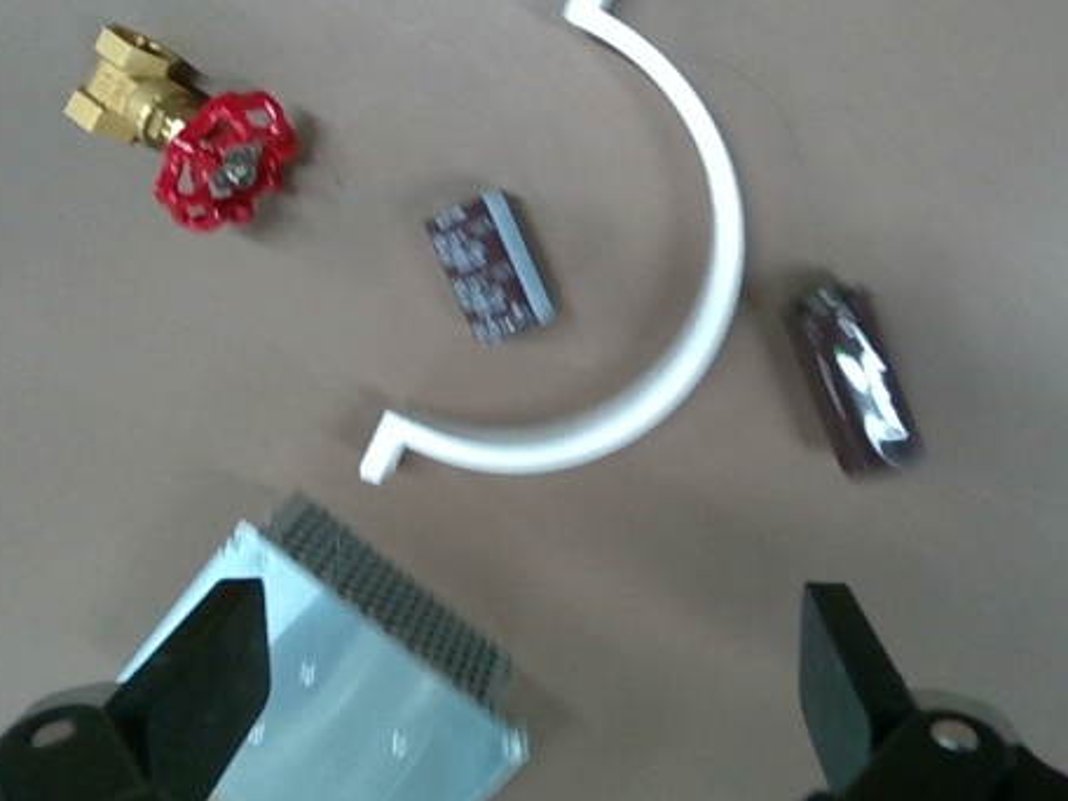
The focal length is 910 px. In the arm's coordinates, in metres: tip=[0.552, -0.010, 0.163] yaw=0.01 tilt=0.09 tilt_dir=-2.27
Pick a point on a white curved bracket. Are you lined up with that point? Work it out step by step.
White curved bracket: at (574, 441)
Going straight down, the gripper lands at: (590, 385)
Error right in the picture ≈ -0.005 m
Error up in the picture ≈ -0.015 m
Picture right, in the arm's axes = (cos(yaw), sin(yaw)) = (cos(0.01), sin(0.01)) = (1.000, 0.010)
Picture up, in the arm's axes = (-sin(yaw), cos(yaw)) = (-0.010, 1.000)
Move = error right · picture right + error up · picture up = -0.005 · (1.000, 0.010) + (-0.015) · (-0.010, 1.000) = (-0.005, -0.015) m
New position = tip + move = (0.552, -0.010) + (-0.005, -0.015) = (0.547, -0.025) m
Distance to move = √((-0.005)² + (-0.015)²) = 0.016 m
Lined up (within 0.02 m)? 0.016 < 0.02, so yes
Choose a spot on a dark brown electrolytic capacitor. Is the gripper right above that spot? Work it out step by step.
Dark brown electrolytic capacitor: at (834, 331)
Going straight down, the gripper lands at: (590, 385)
Error right in the picture ≈ 0.083 m
Error up in the picture ≈ 0.025 m
Picture right, in the arm's axes = (cos(yaw), sin(yaw)) = (cos(0.01), sin(0.01)) = (1.000, 0.010)
Picture up, in the arm's axes = (-sin(yaw), cos(yaw)) = (-0.010, 1.000)
Move = error right · picture right + error up · picture up = 0.083 · (1.000, 0.010) + 0.025 · (-0.010, 1.000) = (0.083, 0.026) m
New position = tip + move = (0.552, -0.010) + (0.083, 0.026) = (0.635, 0.016) m
Distance to move = √(0.083² + 0.026²) = 0.087 m
Lined up (within 0.02 m)? 0.087 ≥ 0.02, so no
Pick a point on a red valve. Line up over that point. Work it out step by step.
Red valve: at (233, 151)
Going straight down, the gripper lands at: (590, 385)
Error right in the picture ≈ -0.113 m
Error up in the picture ≈ 0.088 m
Picture right, in the arm's axes = (cos(yaw), sin(yaw)) = (cos(0.01), sin(0.01)) = (1.000, 0.010)
Picture up, in the arm's axes = (-sin(yaw), cos(yaw)) = (-0.010, 1.000)
Move = error right · picture right + error up · picture up = -0.113 · (1.000, 0.010) + 0.088 · (-0.010, 1.000) = (-0.114, 0.087) m
New position = tip + move = (0.552, -0.010) + (-0.114, 0.087) = (0.438, 0.077) m
Distance to move = √((-0.114)² + 0.087²) = 0.143 m
Lined up already (within 0.02 m)? 0.143 ≥ 0.02, so no
